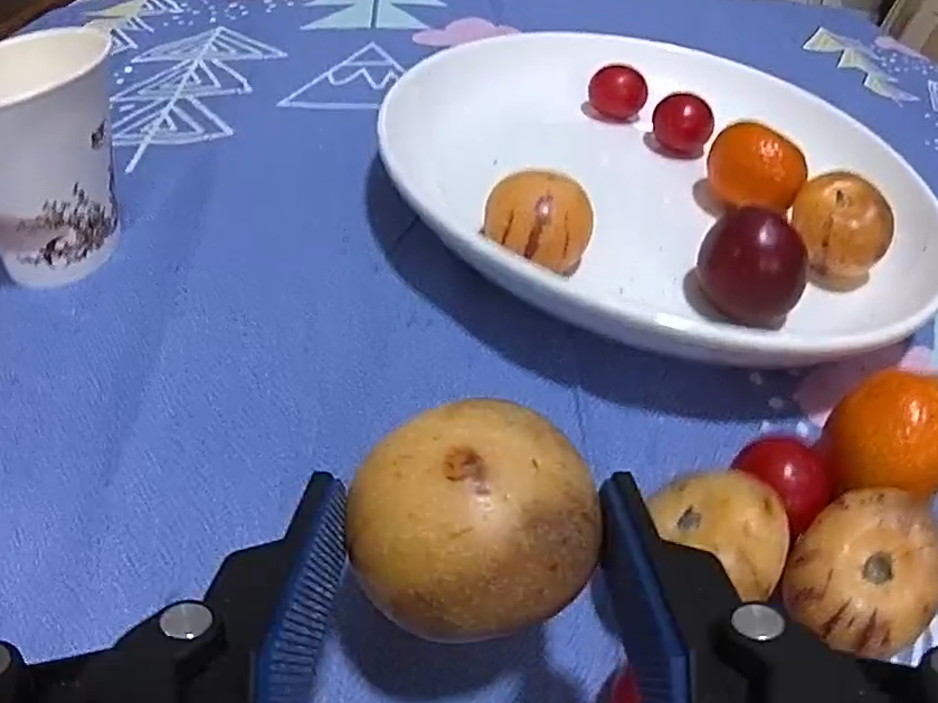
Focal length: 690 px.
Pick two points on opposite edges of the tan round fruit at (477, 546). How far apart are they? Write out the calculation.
True size ≈ 4.1 cm
Edges: (446, 405), (497, 635)
Size in the image = √((497 - 446)² + (635 - 405)²) = 236 px
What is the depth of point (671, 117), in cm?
31.1
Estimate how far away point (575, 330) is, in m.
0.235
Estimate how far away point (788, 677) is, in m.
0.063
